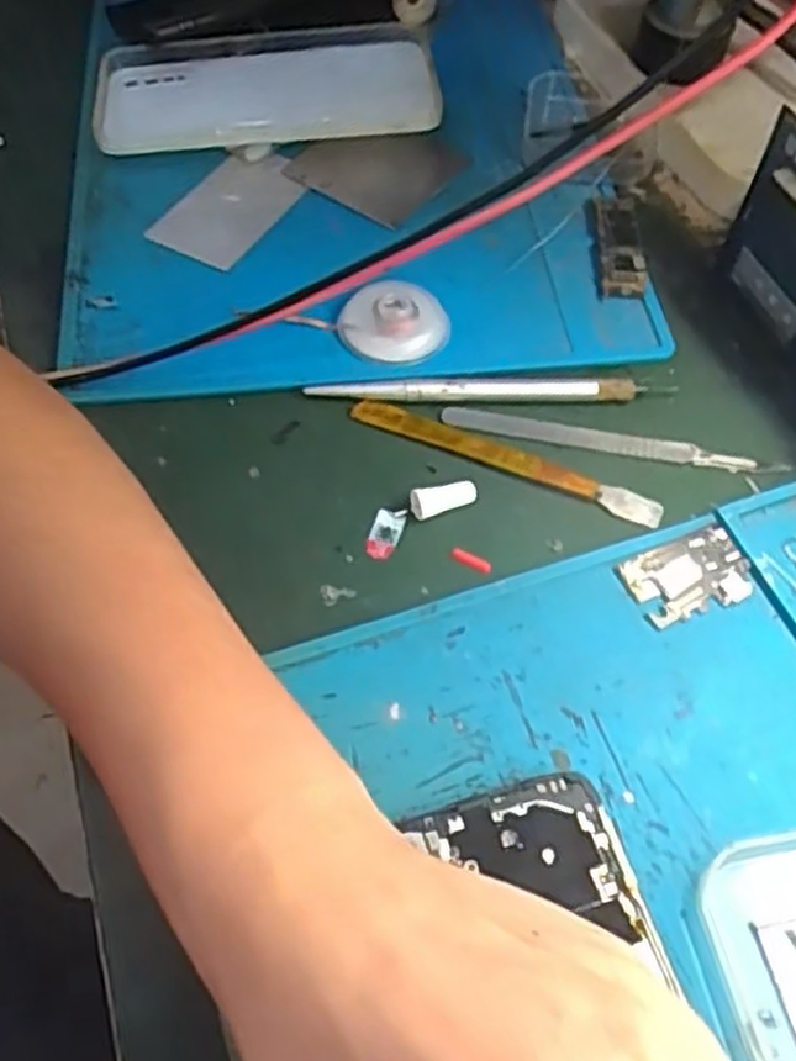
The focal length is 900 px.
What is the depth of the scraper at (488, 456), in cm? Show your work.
Edges: (353, 404), (661, 517)
Real span ≈ 12.3 cm
Span in the image = √((661 - 353)² + (517 - 404)²) = 328 px
Distance = focal length · real span / span in the image = 900 · 12.3 / 328 = 33.8 cm
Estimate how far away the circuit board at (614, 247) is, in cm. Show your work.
Edges: (612, 195), (626, 298)
Real span ≈ 4.7 cm
Span in the image = √((626 - 612)² + (298 - 195)²) = 104 px
Distance = focal length · real span / span in the image = 900 · 4.7 / 104 = 40.7 cm
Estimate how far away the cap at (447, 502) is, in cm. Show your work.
Edges: (408, 506), (477, 494)
Real span ≈ 2.5 cm
Span in the image = √((477 - 408)² + (506 - 494)²) = 70 px
Distance = focal length · real span / span in the image = 900 · 2.5 / 70 = 32.1 cm
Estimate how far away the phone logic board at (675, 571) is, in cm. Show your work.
Edges: (633, 600), (743, 555)
Real span ≈ 4.1 cm
Span in the image = √((743 - 633)² + (600 - 555)²) = 119 px
Distance = focal length · real span / span in the image = 900 · 4.1 / 119 = 31.0 cm
